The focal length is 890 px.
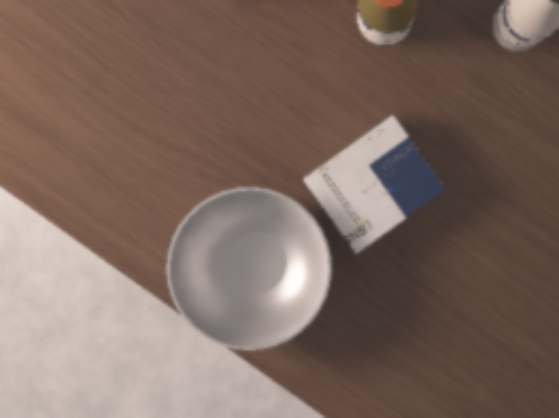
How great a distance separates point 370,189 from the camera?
99.9 centimetres

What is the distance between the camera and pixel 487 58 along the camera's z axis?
1.024 meters

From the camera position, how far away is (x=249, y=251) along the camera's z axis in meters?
1.052

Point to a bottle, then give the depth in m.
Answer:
[536,9], 0.850 m

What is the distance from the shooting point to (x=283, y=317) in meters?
1.029

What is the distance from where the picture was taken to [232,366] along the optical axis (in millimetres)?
1787

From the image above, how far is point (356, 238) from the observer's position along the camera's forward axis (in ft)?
3.289

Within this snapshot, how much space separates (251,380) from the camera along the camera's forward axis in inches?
70.26

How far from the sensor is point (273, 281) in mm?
1051
